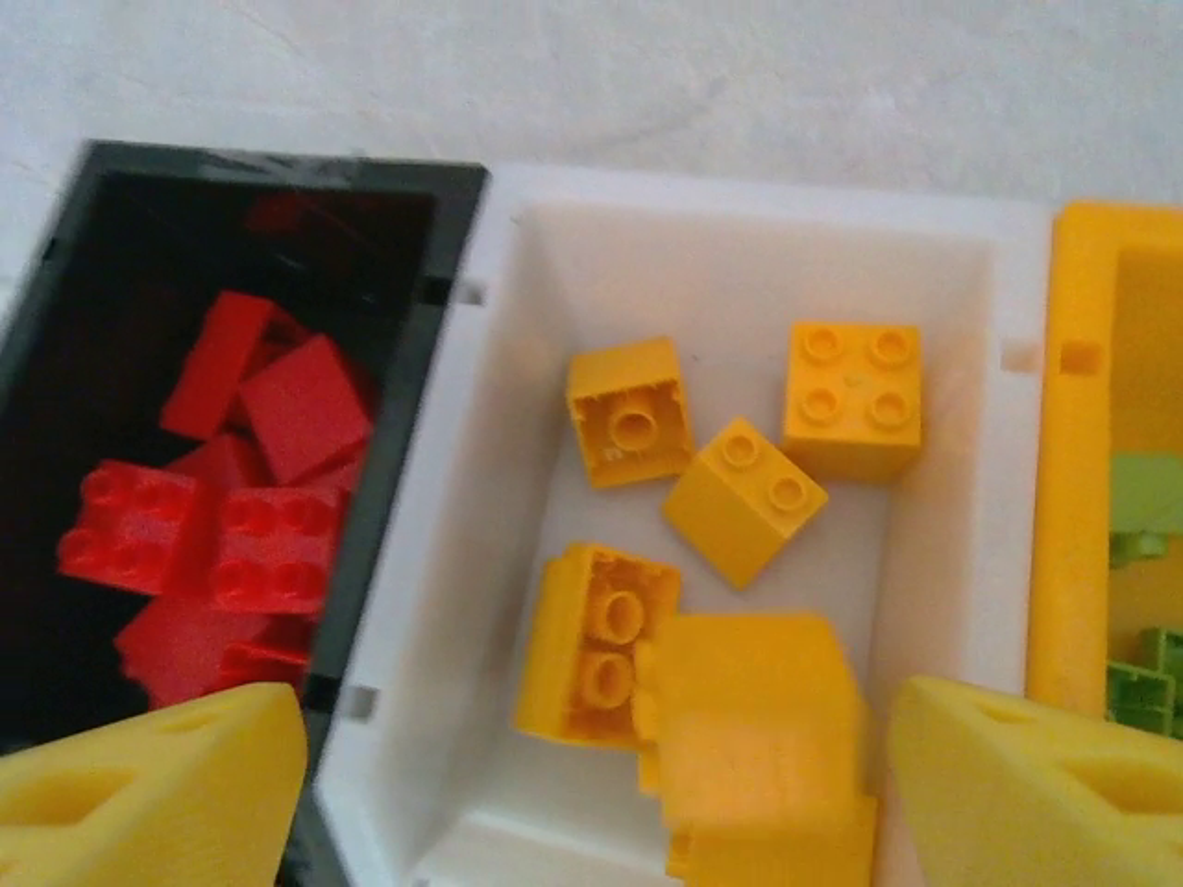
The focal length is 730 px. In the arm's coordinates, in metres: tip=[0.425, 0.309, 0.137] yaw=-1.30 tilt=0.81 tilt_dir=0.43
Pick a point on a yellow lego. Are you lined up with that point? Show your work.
Yellow lego: pixel (742, 499)
Going straight down, the gripper lands at: (661, 708)
Offset right in the picture ≈ 0.024 m
Offset up in the picture ≈ 0.050 m
Picture right, in the arm's axes = (cos(yaw), sin(yaw)) = (cos(-1.30), sin(-1.30)) = (0.267, -0.964)
Picture up, in the arm's axes = (-sin(yaw), cos(yaw)) = (0.964, 0.267)
Move = offset right × picture right + offset up × picture up = 0.024 × (0.267, -0.964) + 0.050 × (0.964, 0.267) = (0.055, -0.010) m
New position = tip + move = (0.425, 0.309) + (0.055, -0.010) = (0.480, 0.299) m
Distance to move = √(0.055² + (-0.010)²) = 0.056 m
Lined up (within 0.02 m)? 0.056 ≥ 0.02, so no
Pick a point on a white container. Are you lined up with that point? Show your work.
White container: pixel (585, 259)
Going straight down, the gripper lands at: (661, 708)
Offset right in the picture ≈ -0.011 m
Offset up in the picture ≈ 0.107 m
Picture right, in the arm's axes = (cos(yaw), sin(yaw)) = (cos(-1.30), sin(-1.30)) = (0.267, -0.964)
Picture up, in the arm's axes = (-sin(yaw), cos(yaw)) = (0.964, 0.267)
Move = offset right × picture right + offset up × picture up = -0.011 × (0.267, -0.964) + 0.107 × (0.964, 0.267) = (0.100, 0.039) m
New position = tip + move = (0.425, 0.309) + (0.100, 0.039) = (0.525, 0.348) m
Distance to move = √(0.100² + 0.039²) = 0.107 m
Lined up (within 0.02 m)? 0.107 ≥ 0.02, so no
